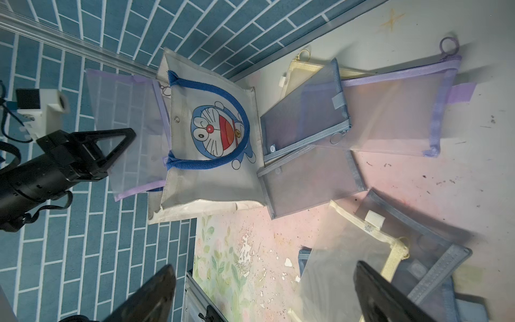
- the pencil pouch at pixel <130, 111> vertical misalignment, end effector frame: 27mm up
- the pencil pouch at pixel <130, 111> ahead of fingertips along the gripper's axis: 250mm
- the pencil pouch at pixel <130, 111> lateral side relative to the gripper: Left
